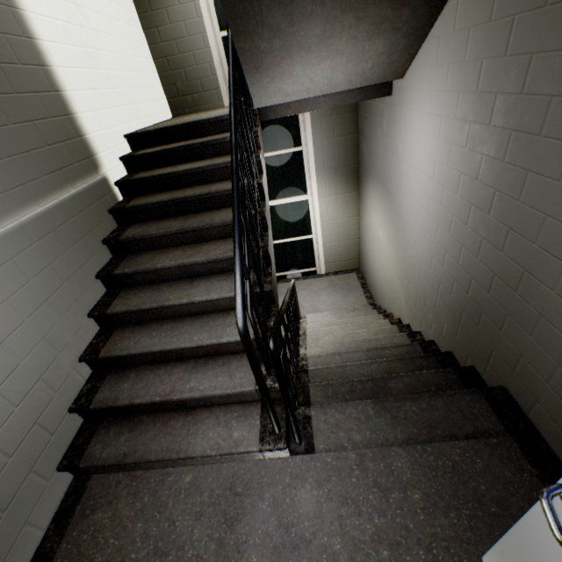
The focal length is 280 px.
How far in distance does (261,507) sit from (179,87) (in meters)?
5.32

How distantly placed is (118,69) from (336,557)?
186 inches

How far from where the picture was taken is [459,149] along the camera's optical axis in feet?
6.70

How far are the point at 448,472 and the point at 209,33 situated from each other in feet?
18.2

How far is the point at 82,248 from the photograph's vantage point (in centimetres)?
231

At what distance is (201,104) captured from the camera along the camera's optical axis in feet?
14.8

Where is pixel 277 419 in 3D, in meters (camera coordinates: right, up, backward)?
(-0.02, -0.83, -1.69)

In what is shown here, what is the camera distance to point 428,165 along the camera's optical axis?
8.33 feet

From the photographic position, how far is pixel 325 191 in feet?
17.5

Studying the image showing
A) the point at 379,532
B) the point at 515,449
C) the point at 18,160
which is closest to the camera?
the point at 379,532

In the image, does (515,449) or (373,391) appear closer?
(515,449)

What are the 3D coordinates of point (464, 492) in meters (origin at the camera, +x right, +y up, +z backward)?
(0.98, -1.14, -1.51)

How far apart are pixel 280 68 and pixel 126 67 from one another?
2294mm

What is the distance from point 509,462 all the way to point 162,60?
19.3 ft

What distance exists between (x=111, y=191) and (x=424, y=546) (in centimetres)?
352

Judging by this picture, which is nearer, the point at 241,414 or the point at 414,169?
the point at 241,414

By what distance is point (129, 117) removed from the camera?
10.8ft

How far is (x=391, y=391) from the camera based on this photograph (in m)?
2.22

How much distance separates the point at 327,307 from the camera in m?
5.46

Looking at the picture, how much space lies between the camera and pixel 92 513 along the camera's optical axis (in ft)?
5.68

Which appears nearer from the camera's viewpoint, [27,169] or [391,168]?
[27,169]

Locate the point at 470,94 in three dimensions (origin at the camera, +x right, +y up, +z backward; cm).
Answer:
(124, 122, -184)

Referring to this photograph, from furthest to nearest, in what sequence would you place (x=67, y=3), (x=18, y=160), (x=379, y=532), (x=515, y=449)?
(x=67, y=3)
(x=18, y=160)
(x=515, y=449)
(x=379, y=532)
